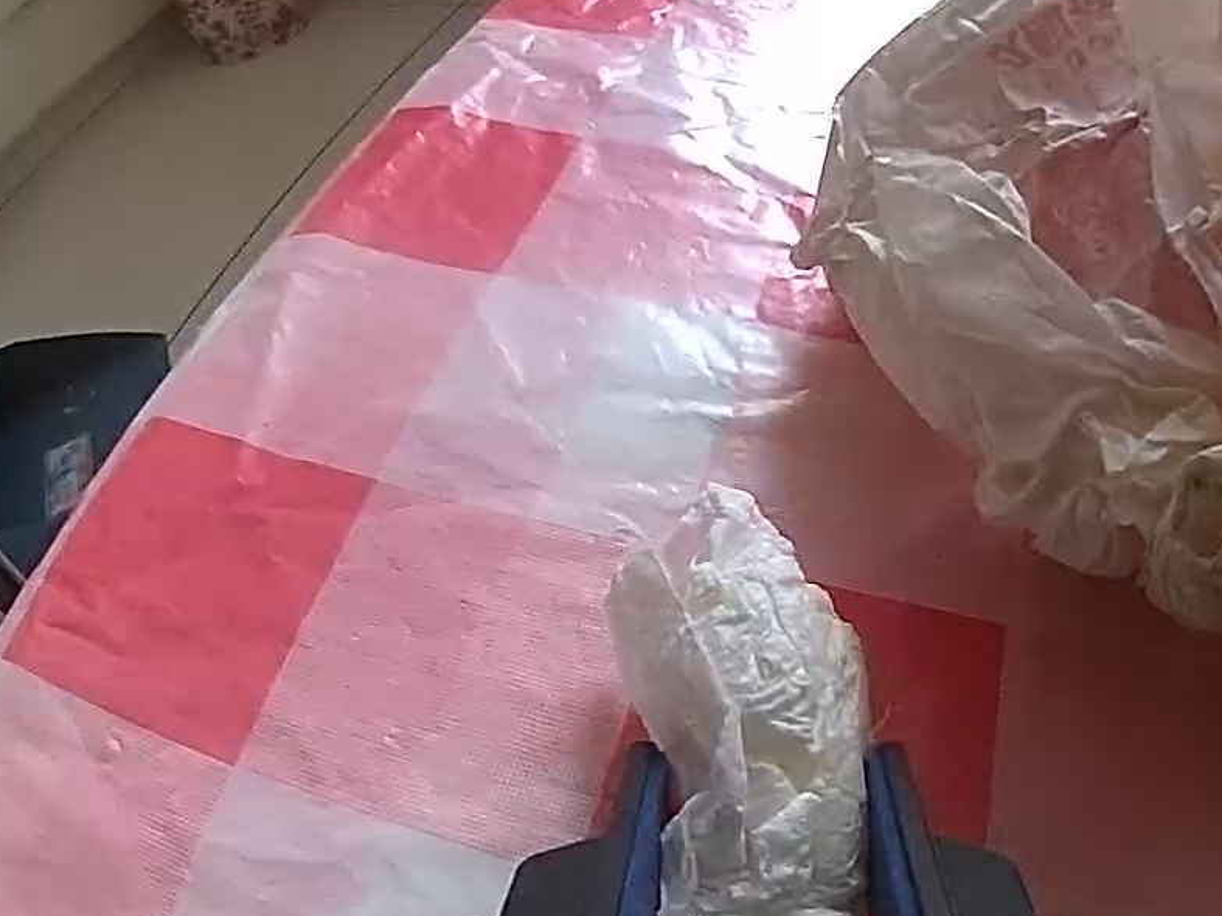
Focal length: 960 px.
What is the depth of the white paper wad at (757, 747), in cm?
11.5
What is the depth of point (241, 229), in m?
0.877
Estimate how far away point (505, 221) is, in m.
0.203
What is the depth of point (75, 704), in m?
0.128
